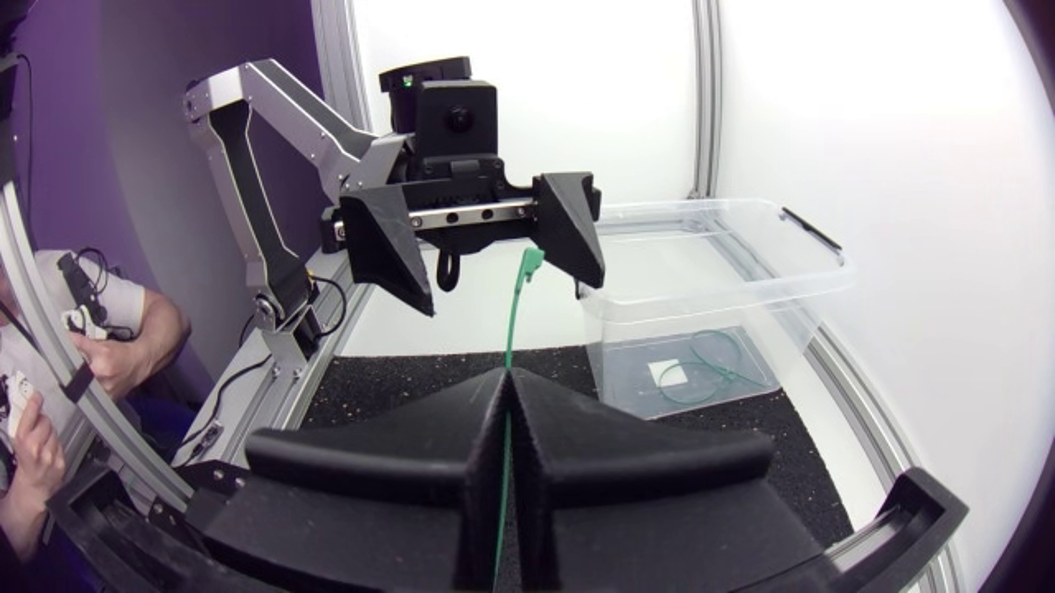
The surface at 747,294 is 17cm above the table.
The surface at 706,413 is 0cm above the table.
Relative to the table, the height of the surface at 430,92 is 32cm.
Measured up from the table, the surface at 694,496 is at 28cm.
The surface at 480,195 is 26cm above the table.
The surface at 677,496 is 28cm above the table.
